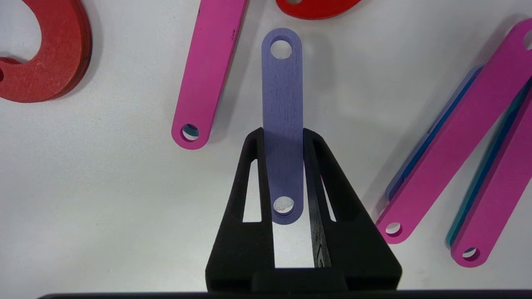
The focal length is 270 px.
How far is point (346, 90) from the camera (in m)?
0.14
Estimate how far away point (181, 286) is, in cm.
17.9
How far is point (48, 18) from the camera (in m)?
0.13
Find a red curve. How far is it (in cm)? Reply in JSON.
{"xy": [54, 62], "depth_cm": 13.5}
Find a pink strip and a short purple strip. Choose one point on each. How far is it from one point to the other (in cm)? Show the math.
Pink strip: at (210, 70), depth ≈ 13.2 cm
Short purple strip: at (283, 91), depth ≈ 11.7 cm
Difference across the image ≈ 3.8 cm
Depth difference = 13.2 − 11.7 = 1.5 cm
Straight-line distance = √(difference across the image² + depth difference²) = √(3.8² + 1.5²) = 4.1 cm
